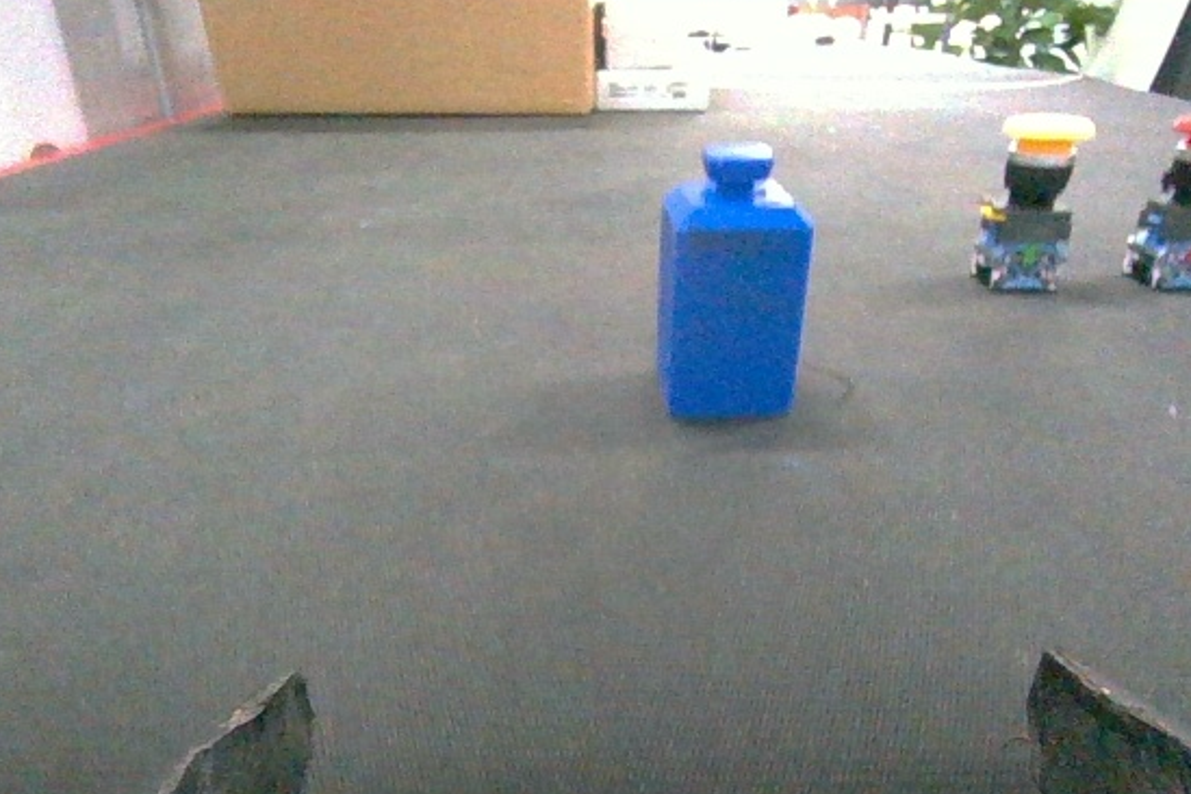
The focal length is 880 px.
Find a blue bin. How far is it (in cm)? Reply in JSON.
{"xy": [734, 233], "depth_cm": 28.5}
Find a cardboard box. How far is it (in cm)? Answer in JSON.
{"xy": [623, 87], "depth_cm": 108.4}
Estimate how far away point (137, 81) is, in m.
1.052
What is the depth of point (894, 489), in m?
0.280
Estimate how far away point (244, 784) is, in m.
0.085
